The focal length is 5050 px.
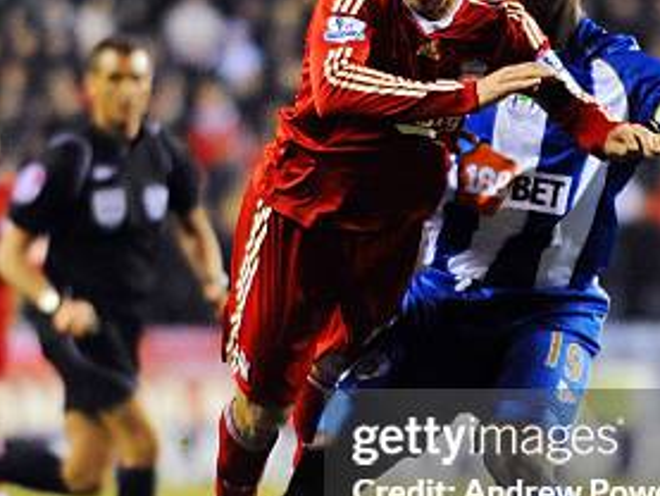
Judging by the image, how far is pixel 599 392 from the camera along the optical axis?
41.9 m

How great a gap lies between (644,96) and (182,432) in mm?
26627

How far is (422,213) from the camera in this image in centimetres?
1538

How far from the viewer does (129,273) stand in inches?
1007

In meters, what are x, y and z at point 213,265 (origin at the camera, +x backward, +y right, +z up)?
(-23.48, -0.54, -0.08)

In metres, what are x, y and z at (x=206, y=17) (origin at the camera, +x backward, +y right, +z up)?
(-47.97, -1.18, 2.18)

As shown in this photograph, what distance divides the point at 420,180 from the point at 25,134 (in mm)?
28925

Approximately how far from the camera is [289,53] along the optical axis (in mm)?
47771

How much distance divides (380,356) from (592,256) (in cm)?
81

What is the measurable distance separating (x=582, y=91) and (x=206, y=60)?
3268cm

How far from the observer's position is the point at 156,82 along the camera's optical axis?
149 feet

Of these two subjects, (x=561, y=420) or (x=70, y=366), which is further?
(x=70, y=366)

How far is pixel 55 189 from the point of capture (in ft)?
81.6

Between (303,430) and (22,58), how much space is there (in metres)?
29.8

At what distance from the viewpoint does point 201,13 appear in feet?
157

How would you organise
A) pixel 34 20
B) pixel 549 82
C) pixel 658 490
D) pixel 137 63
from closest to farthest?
pixel 549 82, pixel 137 63, pixel 658 490, pixel 34 20

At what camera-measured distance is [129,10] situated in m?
48.6

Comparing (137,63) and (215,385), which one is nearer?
(137,63)

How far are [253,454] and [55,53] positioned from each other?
30.0m

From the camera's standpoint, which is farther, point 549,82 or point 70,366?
point 70,366

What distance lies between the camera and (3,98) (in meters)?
44.3

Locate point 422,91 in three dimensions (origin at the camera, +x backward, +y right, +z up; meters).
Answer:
(-14.17, 0.26, 0.44)

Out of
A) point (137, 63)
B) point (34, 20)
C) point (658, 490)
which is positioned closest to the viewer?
point (137, 63)
